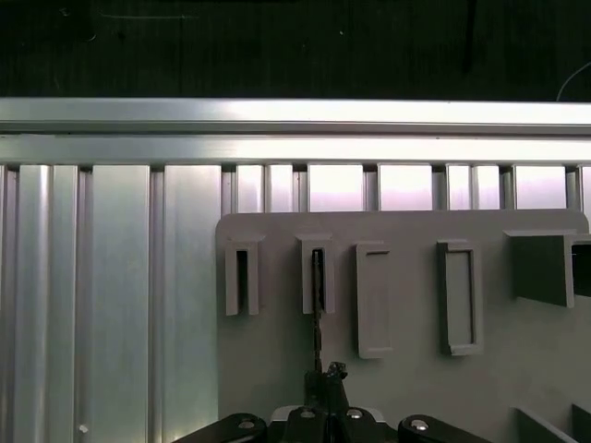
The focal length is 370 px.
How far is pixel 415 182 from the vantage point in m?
0.205

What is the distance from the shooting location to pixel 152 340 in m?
0.197

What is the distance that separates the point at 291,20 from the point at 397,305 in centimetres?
101.4

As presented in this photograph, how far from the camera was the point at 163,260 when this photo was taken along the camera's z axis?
19.9cm

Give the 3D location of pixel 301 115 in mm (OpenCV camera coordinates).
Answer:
(4, -61, 202)

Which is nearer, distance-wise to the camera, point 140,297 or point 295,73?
point 140,297

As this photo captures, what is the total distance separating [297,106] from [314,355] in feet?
0.445

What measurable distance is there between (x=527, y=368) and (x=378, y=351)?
88mm

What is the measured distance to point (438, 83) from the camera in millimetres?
1019

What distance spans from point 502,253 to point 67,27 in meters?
1.207

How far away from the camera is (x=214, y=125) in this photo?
0.201m

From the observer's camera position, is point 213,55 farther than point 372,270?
Yes

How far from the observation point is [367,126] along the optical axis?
0.204 meters

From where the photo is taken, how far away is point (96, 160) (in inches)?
7.79

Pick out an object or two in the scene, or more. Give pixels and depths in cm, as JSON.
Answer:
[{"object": "grey moulded tray", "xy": [411, 378], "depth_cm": 19.6}]

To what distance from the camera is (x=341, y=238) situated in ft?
0.643

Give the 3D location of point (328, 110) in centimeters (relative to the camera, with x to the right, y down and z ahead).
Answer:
(1.9, -6.4, 20.3)
